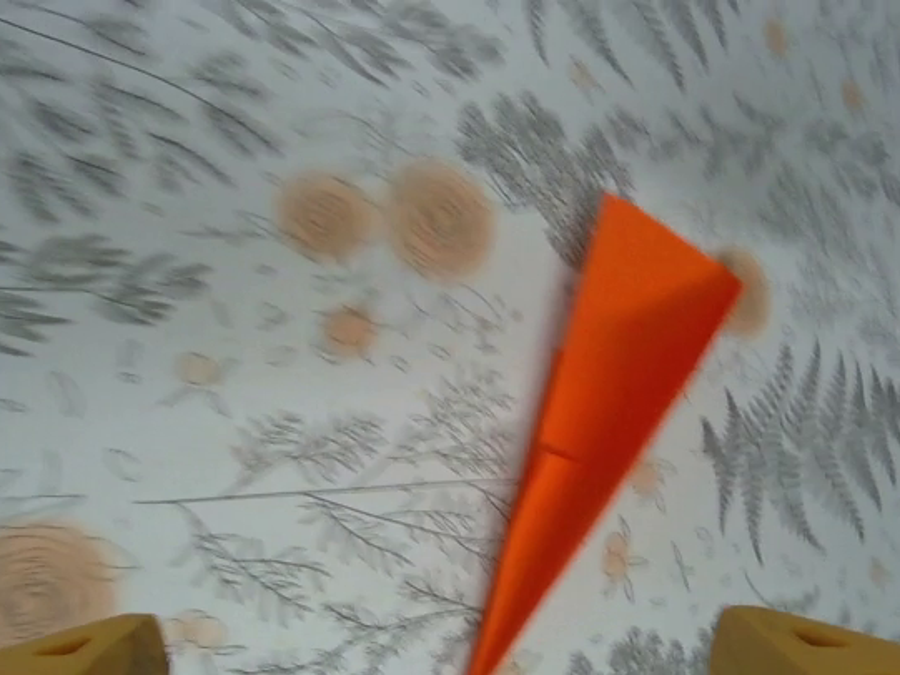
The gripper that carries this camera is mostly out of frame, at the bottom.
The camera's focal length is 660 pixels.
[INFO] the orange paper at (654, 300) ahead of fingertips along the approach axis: 7.1 inches.
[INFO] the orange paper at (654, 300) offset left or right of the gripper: 3.4 inches right.
